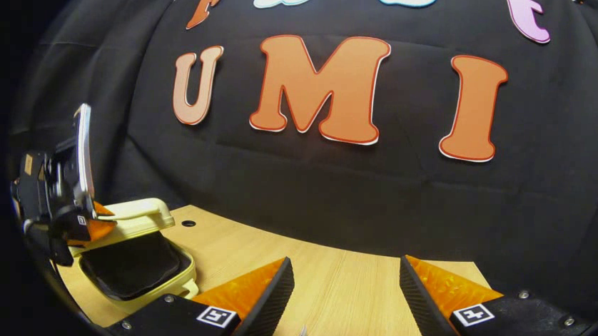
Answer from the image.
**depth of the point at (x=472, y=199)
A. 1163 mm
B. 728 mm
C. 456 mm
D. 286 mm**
C.

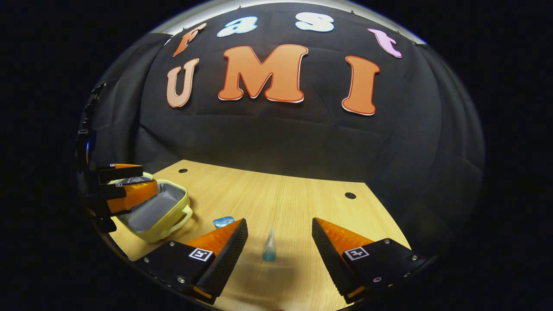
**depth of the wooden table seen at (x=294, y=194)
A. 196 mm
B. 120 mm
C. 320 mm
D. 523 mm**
D.

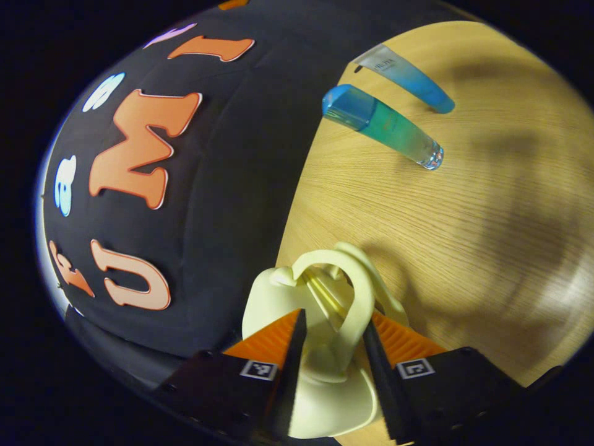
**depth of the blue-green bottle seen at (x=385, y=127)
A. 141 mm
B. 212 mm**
A.

